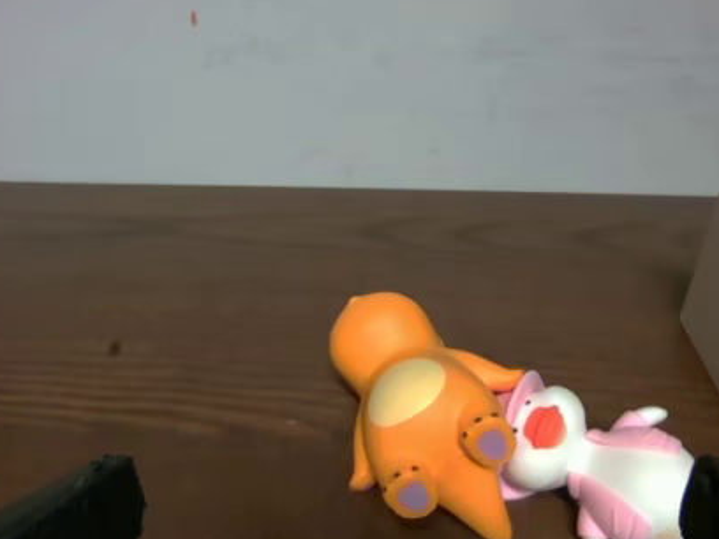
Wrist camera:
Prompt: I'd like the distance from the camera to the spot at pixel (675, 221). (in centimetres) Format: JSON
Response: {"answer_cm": 53.9}

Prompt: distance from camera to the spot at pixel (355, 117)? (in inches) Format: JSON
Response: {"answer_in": 22.9}

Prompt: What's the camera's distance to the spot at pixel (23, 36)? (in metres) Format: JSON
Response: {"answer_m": 0.568}

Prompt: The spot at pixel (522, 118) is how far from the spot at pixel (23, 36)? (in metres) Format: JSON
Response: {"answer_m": 0.485}

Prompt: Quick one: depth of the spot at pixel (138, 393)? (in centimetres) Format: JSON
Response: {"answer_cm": 35.6}

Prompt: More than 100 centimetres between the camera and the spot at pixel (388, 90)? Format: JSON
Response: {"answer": false}

